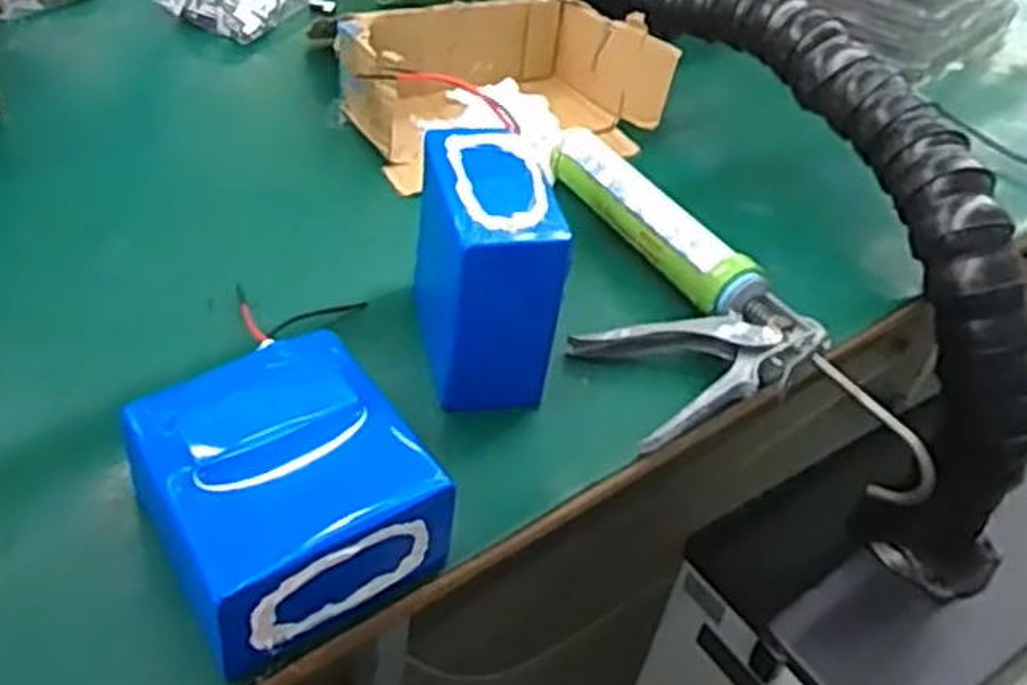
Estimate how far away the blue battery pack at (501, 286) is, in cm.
65.8
